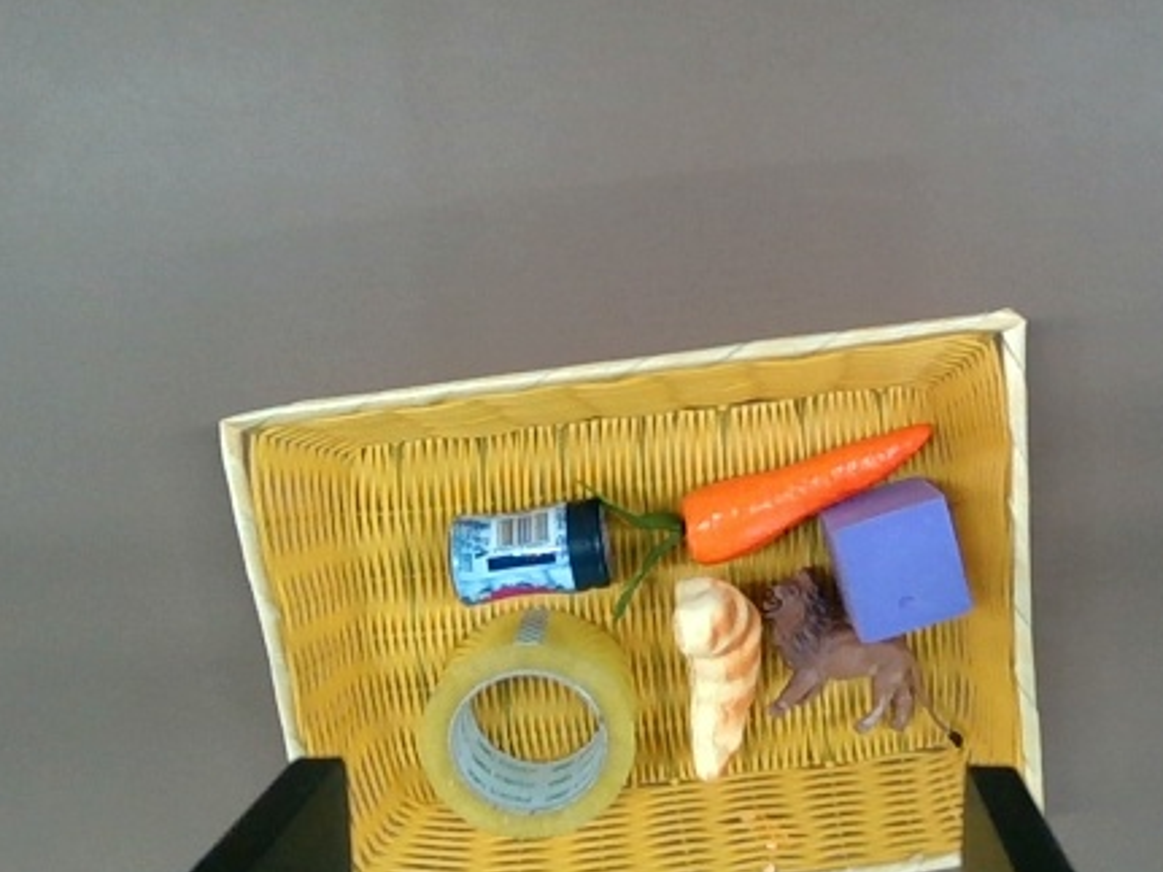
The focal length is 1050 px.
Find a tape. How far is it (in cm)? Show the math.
Pixel: (503, 795)
Edges: (527, 611), (527, 835)
Apparent span = 835 − 611 = 224 px
True span ≈ 12.0 cm
Distance = focal length × true span ÷ apparent span = 1050 × 12.0 ÷ 224 = 56.2 cm
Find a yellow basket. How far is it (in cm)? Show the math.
Pixel: (346, 487)
Edges: (273, 685), (1027, 585)
Apparent span = √((1027 − 273)² + (685 − 585)²) = 761 px
True span ≈ 38.2 cm
Distance = focal length × true span ÷ apparent span = 1050 × 38.2 ÷ 761 = 52.7 cm
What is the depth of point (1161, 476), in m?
0.581
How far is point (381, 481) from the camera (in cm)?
56.2
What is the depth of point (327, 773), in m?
0.144
